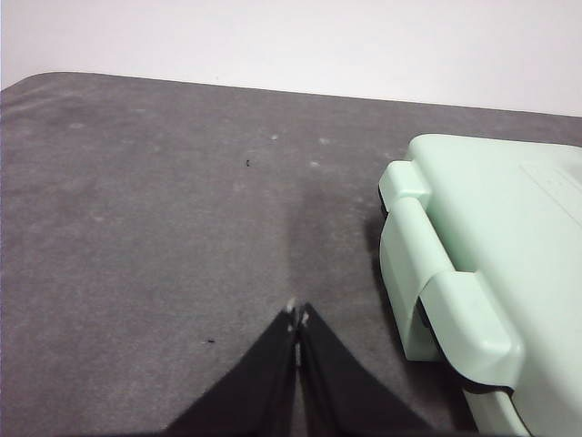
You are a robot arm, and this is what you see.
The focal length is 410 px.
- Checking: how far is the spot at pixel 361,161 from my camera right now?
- 48.9 centimeters.
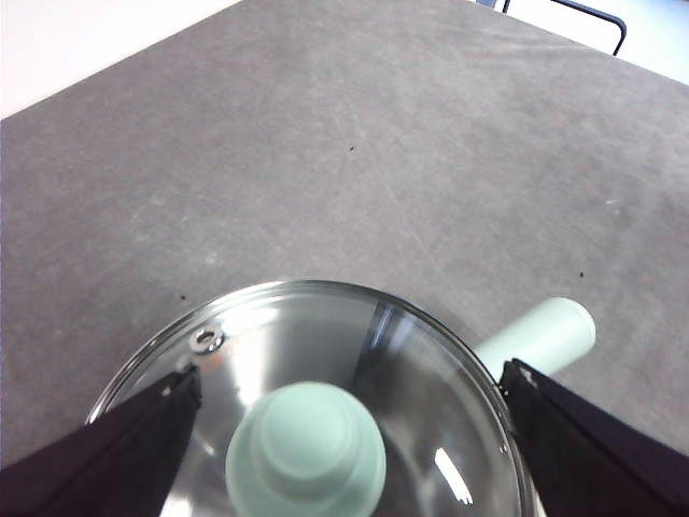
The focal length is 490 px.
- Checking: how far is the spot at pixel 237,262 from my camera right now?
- 39.7 centimeters.
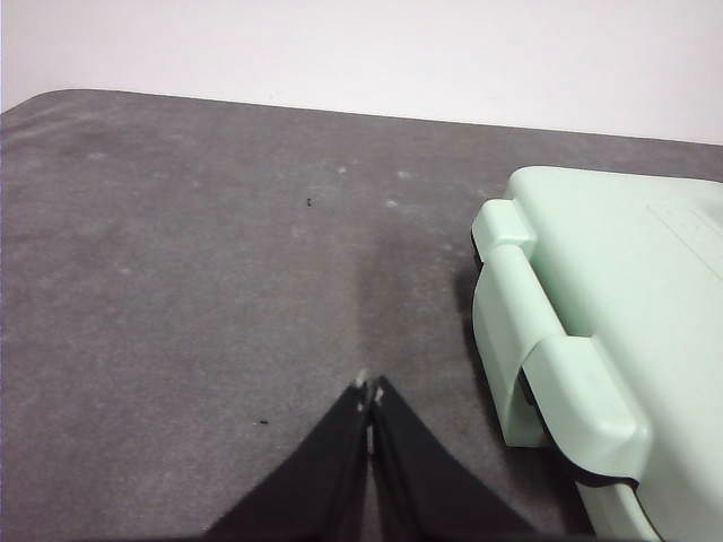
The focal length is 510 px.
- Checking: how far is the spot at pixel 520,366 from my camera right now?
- 22.3 centimeters.
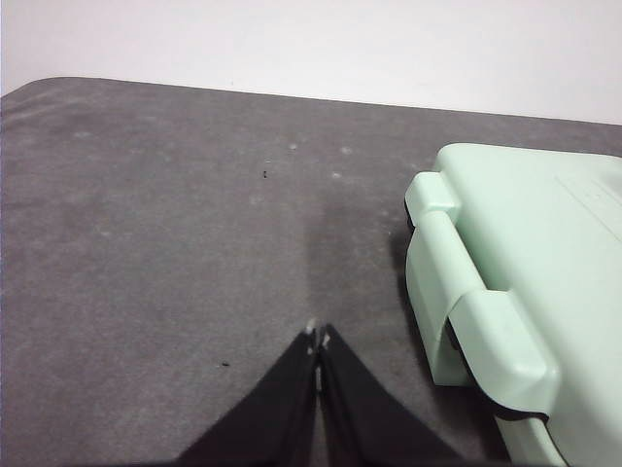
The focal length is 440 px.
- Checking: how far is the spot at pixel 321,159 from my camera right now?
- 50.3 centimeters.
